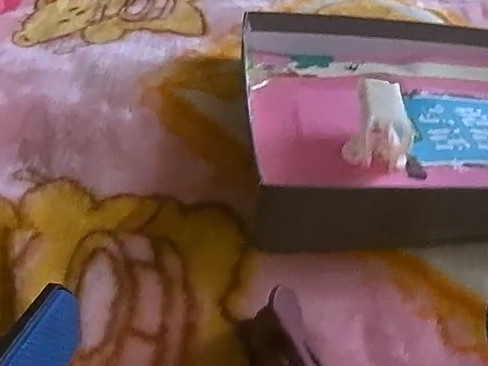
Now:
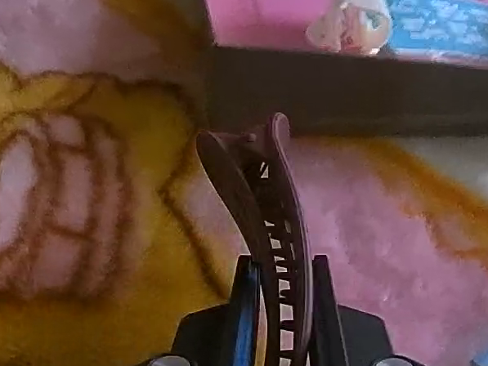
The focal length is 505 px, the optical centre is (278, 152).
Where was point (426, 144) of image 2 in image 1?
[440, 253]
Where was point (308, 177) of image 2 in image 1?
[336, 290]
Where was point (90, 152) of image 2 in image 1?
[159, 268]
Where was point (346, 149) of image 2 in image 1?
[371, 262]
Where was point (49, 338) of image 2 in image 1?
out of view
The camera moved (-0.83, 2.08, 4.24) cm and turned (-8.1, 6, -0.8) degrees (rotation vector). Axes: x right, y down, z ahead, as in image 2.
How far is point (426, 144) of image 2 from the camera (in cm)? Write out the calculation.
In image 1: (440, 253)
Lens distortion: too large to triangulate
Depth ≈ 21.2 cm
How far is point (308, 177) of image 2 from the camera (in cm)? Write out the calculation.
In image 1: (336, 290)
Lens distortion: too large to triangulate
Depth ≈ 18.9 cm
